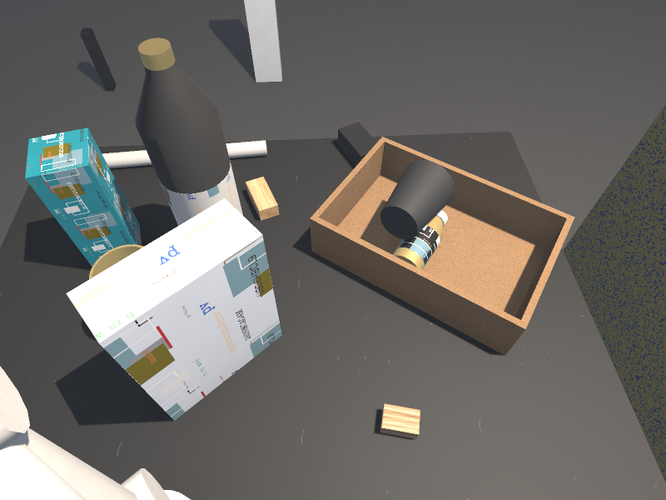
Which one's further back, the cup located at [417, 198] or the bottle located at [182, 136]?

cup

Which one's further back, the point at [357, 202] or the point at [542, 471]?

point at [357, 202]

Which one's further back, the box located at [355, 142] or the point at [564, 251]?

point at [564, 251]

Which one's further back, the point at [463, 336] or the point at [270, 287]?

point at [463, 336]

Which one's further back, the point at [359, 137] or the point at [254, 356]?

point at [359, 137]

